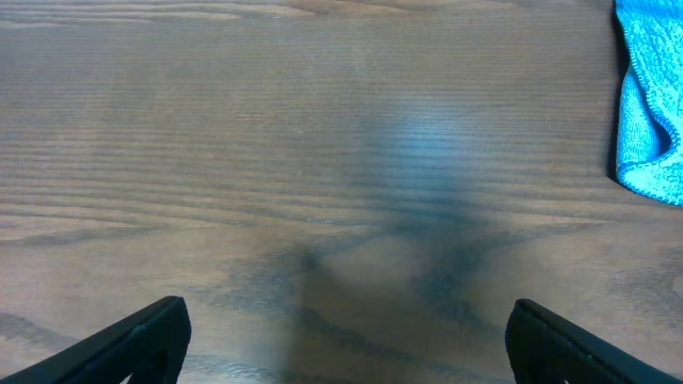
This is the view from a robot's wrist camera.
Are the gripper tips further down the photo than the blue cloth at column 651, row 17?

yes

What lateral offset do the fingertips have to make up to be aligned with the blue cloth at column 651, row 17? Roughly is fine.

9 inches right

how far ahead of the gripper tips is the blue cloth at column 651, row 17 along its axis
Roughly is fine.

~8 inches

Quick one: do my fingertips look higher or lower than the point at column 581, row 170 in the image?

lower

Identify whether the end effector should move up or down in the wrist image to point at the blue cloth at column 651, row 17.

up

